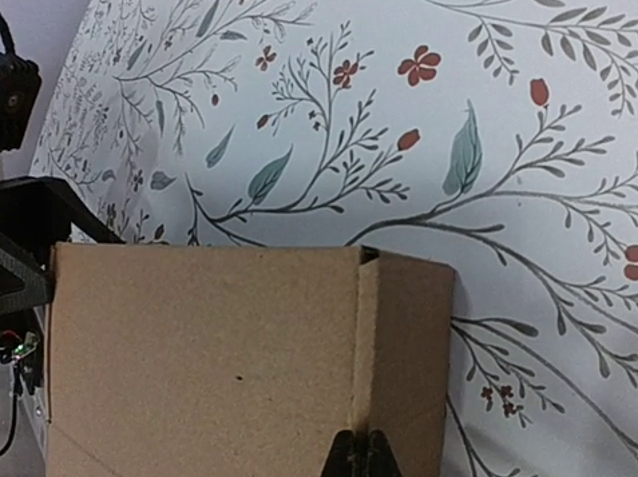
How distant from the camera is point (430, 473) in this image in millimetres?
124

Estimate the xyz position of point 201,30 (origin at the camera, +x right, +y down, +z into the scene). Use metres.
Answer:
(-0.079, -0.135, 0.271)

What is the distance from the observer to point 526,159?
12.7 centimetres

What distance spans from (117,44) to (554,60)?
0.398 meters

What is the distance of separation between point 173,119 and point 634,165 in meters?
0.253

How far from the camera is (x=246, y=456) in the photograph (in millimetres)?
113

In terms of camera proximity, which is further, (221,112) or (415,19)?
(221,112)

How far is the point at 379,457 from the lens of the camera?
0.261 feet

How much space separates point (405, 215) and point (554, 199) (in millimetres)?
51

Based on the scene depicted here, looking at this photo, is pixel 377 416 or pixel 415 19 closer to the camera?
pixel 377 416

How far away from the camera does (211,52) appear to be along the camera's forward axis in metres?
0.255

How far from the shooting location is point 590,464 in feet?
0.333

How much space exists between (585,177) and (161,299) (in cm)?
13.5

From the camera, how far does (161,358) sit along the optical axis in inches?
5.43

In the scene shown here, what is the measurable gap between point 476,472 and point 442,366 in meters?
0.037

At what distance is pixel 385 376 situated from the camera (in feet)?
0.325

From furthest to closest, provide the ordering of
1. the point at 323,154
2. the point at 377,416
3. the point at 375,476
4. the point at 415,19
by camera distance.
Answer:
1. the point at 323,154
2. the point at 415,19
3. the point at 377,416
4. the point at 375,476

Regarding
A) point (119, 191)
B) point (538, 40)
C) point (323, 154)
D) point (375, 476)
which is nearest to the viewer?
point (375, 476)

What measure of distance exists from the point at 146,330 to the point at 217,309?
0.122 feet

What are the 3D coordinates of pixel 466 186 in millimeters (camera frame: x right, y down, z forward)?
(47, -16, 140)

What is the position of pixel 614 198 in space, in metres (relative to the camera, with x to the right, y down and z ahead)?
(0.082, -0.010, 0.108)

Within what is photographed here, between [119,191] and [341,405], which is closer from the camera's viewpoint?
[341,405]

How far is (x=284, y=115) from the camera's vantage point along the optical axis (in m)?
0.202
